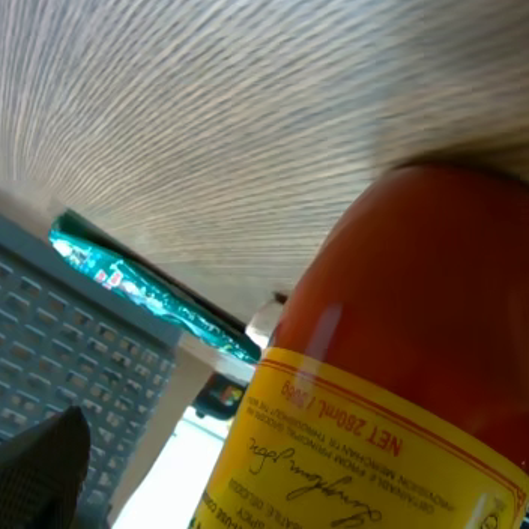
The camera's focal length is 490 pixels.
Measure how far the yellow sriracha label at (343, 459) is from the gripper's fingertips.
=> 0.6 in.
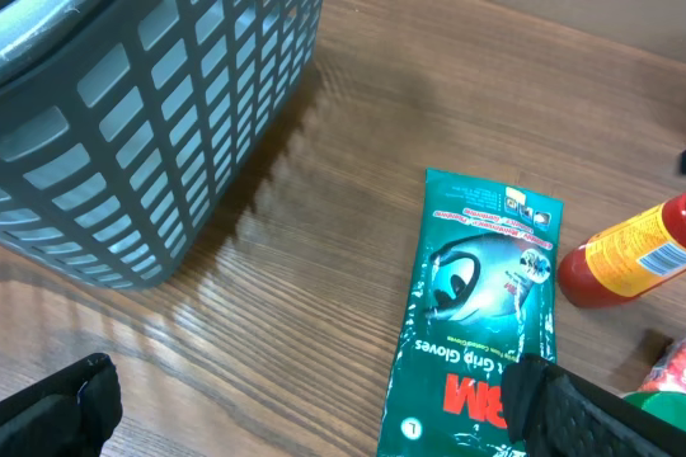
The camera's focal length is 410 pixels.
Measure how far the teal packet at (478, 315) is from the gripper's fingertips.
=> 11.8 in.
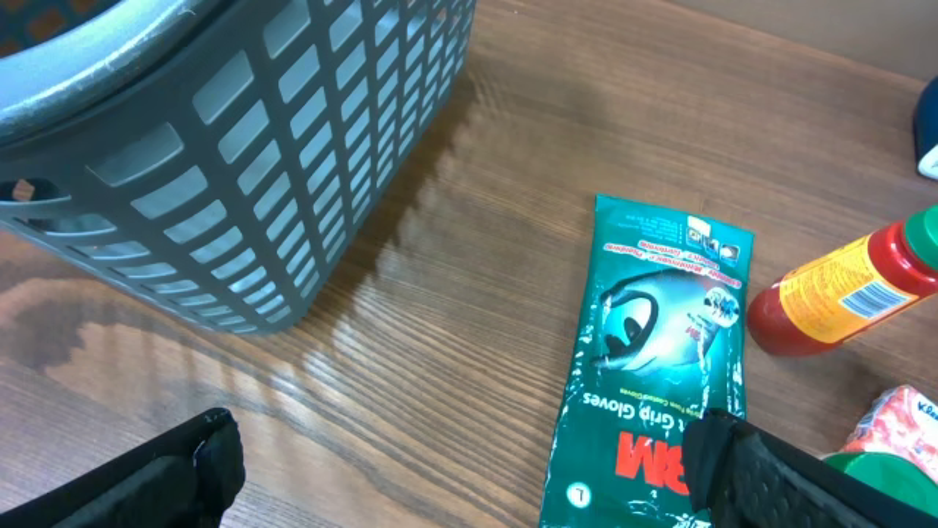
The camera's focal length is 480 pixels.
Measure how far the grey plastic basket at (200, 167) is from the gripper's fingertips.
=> 5.4 in.
